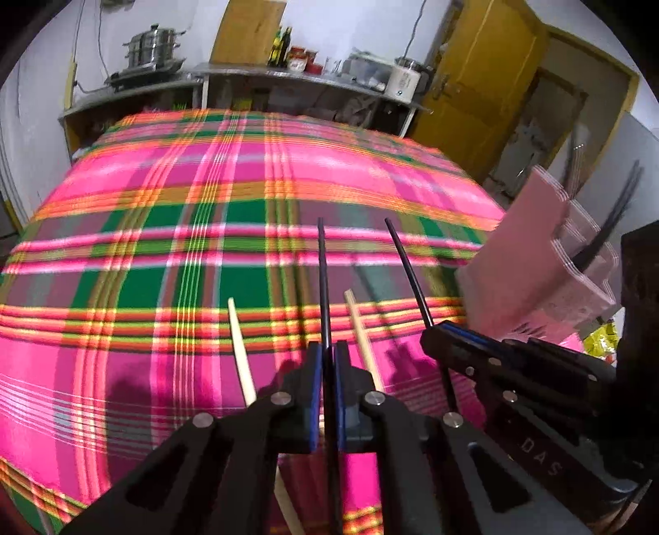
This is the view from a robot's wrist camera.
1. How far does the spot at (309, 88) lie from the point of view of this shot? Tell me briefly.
110.3 cm or so.
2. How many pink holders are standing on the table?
There is one pink holder on the table.
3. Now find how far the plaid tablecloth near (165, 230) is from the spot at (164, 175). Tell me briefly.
About 9.4 cm.
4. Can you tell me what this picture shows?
Black gripper arms reach over a table with a colourful plaid cloth, with light and dark sticks and a pink holder on it, and a kitchen counter and a yellowish-brown door behind.
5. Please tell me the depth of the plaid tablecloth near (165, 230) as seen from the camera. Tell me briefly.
About 17.4 cm.
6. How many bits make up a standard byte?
Eight bits
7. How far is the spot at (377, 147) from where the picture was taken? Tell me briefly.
Somewhere near 40.3 cm.
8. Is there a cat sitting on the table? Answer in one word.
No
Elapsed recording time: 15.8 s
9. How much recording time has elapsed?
The elapsed recording time is 15.8 seconds.
